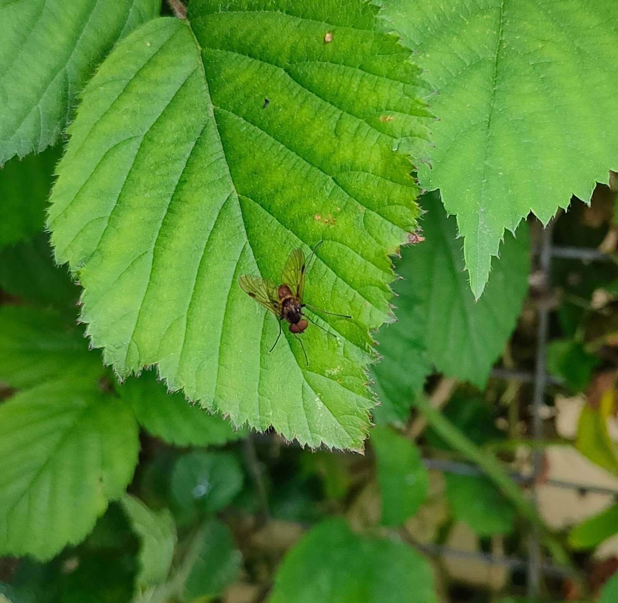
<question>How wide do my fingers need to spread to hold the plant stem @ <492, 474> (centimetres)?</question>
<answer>0.4 cm</answer>
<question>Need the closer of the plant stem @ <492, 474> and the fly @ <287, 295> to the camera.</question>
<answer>the fly</answer>
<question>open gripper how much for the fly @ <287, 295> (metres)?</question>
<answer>0.011 m</answer>
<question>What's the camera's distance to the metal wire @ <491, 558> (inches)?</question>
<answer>8.0 in</answer>
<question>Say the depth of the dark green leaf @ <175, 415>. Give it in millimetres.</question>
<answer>140 mm</answer>
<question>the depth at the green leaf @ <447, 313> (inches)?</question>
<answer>5.8 in</answer>
